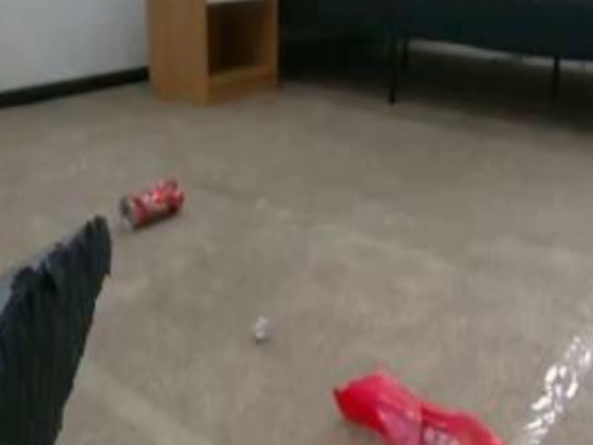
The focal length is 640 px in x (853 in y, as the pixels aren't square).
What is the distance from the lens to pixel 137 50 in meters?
2.651

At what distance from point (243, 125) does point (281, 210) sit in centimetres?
70.2

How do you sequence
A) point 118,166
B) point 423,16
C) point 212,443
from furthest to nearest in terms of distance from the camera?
point 423,16 → point 118,166 → point 212,443

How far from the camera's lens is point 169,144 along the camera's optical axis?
6.241ft

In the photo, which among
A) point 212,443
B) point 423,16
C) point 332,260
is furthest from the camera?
point 423,16

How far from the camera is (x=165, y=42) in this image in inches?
93.71

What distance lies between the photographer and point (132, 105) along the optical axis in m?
2.338

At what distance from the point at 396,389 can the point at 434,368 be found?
15.1cm

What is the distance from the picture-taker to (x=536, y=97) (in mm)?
2410

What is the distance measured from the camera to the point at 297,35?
2614mm

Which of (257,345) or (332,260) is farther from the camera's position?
(332,260)

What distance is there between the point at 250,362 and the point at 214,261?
0.319m

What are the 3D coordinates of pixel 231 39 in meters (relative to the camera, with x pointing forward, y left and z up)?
(2.527, 0.248, 0.542)

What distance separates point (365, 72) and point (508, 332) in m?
2.022

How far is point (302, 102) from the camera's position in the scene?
238.0 centimetres

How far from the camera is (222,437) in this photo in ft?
2.536

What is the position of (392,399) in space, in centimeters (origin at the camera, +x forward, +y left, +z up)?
(74.9, -11.7, -15.9)

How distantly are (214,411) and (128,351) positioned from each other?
196mm

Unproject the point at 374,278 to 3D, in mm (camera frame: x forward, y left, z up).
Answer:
(1132, -143, -75)

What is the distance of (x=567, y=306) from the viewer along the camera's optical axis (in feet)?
3.410

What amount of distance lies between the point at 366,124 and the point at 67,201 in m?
0.988

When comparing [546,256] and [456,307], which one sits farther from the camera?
[546,256]

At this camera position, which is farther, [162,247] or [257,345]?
[162,247]
